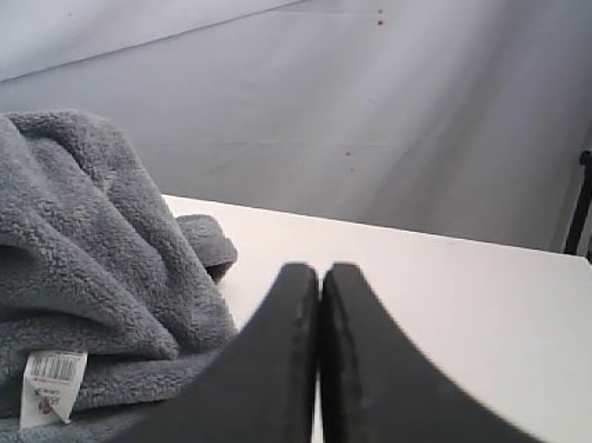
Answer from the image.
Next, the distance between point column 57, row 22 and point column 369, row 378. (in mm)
Roughly 1208 mm.
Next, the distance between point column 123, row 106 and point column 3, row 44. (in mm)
Roughly 223 mm.
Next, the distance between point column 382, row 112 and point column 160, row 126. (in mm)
Roughly 407 mm.
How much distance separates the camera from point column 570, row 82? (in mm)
Close to 1220 mm.
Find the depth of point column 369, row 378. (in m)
It's roughly 0.080 m from the lens.
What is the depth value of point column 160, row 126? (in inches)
I'd estimate 48.4 in.
